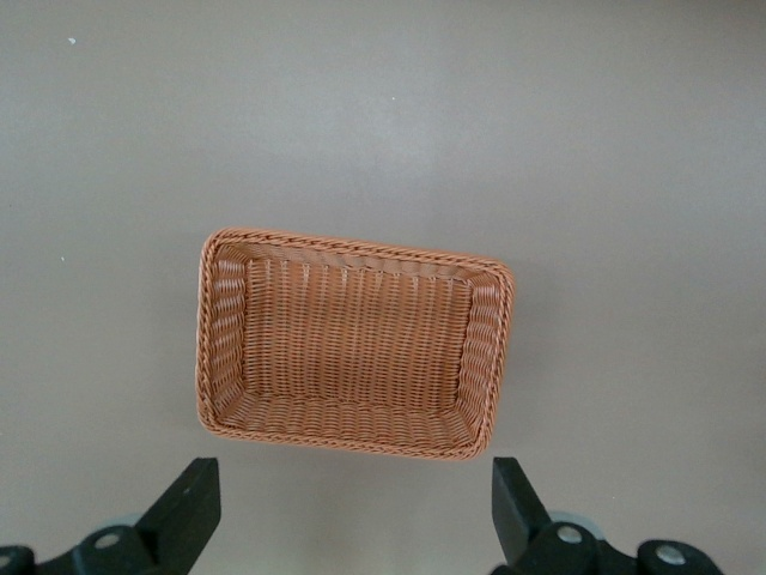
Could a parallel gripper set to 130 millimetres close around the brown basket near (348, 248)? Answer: no
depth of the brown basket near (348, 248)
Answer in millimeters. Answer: 502 millimetres or so.
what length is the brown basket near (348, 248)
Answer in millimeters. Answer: Around 342 millimetres long.
